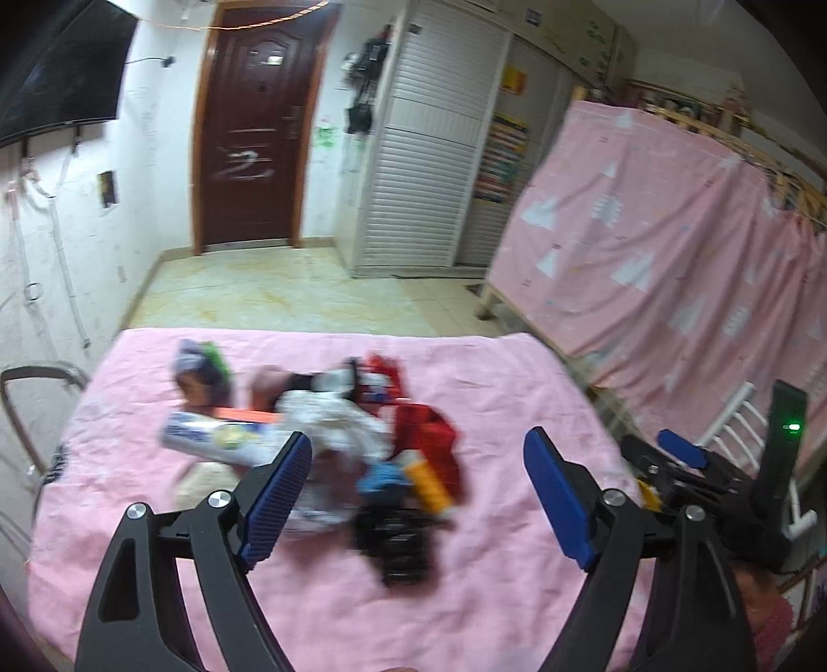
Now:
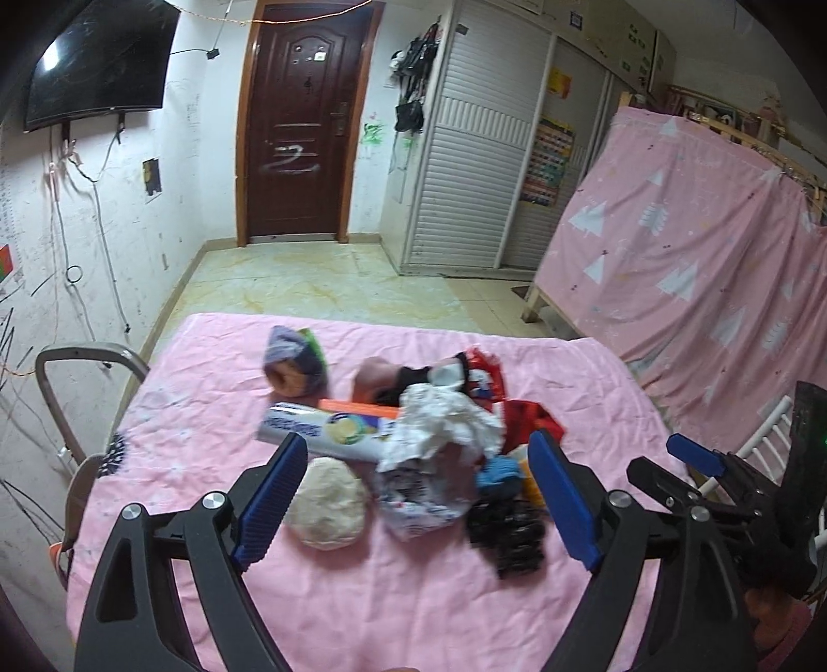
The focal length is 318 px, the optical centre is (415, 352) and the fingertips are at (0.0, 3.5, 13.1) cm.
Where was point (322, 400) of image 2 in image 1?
[218, 409]
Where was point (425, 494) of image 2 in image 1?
[304, 499]
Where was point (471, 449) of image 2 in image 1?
[346, 456]
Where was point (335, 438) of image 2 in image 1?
[219, 443]
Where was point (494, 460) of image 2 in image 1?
[376, 467]
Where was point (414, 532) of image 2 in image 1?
[292, 536]
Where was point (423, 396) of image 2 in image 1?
[298, 403]
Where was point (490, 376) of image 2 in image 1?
[389, 379]
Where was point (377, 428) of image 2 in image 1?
[258, 434]
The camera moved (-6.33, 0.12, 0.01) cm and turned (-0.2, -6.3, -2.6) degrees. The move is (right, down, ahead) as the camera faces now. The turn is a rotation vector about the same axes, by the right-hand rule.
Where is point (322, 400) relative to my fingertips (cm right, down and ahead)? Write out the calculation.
Same point in image 1: (218, 409)
Lens distortion: too large to triangulate
Depth ≈ 23.4 cm
Right of the camera ≈ -7.1 cm
Down from the camera ≈ 3.7 cm
From the fingertips = (right, down, depth) − fingertips = (-7.1, 3.7, 23.4) − (0.0, 3.5, 13.1) = (-7.1, 0.2, 10.3) cm
Would the fingertips close on that exact spot? no
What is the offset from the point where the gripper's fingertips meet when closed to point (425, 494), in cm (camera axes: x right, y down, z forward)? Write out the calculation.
Same point in image 1: (304, 499)
Lens distortion: too large to triangulate
Depth ≈ 19.0 cm
Right of the camera ≈ 0.6 cm
Down from the camera ≈ 9.1 cm
From the fingertips = (right, down, depth) − fingertips = (0.6, 9.1, 19.0) − (0.0, 3.5, 13.1) = (0.6, 5.6, 5.9) cm
Would the fingertips close on that exact spot? no
